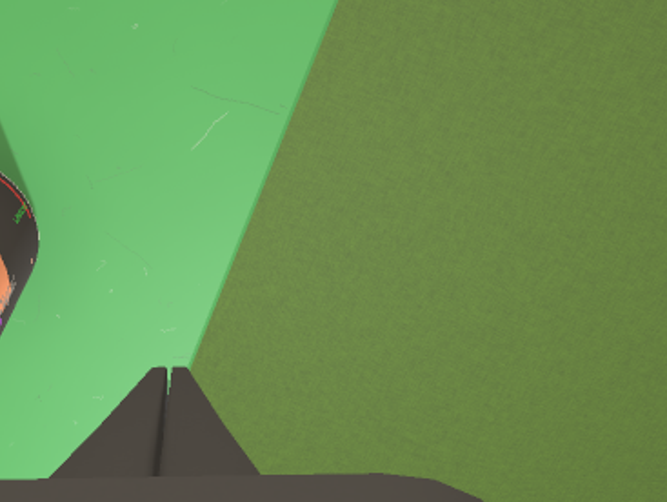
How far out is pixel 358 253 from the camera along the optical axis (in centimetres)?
139.1

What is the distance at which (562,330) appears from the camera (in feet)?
4.95

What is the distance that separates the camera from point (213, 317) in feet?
4.60

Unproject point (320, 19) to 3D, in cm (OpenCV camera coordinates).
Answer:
(-0.5, -9.4, 31.4)

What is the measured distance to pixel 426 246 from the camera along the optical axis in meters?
1.40

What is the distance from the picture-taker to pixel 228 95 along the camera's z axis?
0.32 metres

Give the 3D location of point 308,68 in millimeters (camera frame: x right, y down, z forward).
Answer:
(-10, -75, 322)

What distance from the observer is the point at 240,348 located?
1.43 meters

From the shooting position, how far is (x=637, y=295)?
1.50 metres

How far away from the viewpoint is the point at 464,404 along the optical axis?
154.5 centimetres

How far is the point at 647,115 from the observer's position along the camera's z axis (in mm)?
1363

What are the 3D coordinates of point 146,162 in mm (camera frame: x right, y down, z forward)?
(-80, -37, 327)
